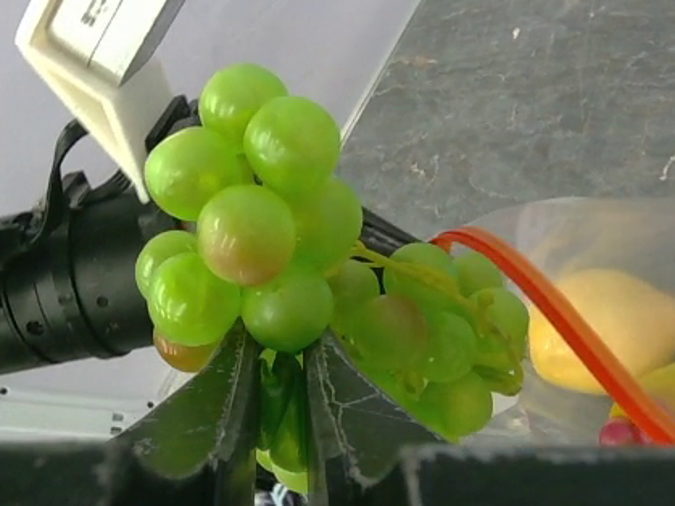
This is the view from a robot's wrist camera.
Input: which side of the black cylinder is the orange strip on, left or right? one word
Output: right
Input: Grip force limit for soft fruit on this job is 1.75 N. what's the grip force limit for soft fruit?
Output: 1.75 N
Input: For my depth test, please say which of the point at x=670, y=298 and the point at x=350, y=274 is the farther object.
Output: The point at x=670, y=298
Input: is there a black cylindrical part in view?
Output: yes, there is
Input: Which object lies further away from the lens, the green grapes @ x=260, y=211 or the point at x=540, y=216?
Output: The point at x=540, y=216
Input: Checking: how far is the point at x=4, y=102 from my camera right now in centimetres?
Output: 60.3 cm
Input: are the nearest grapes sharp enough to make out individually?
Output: yes, clear enough
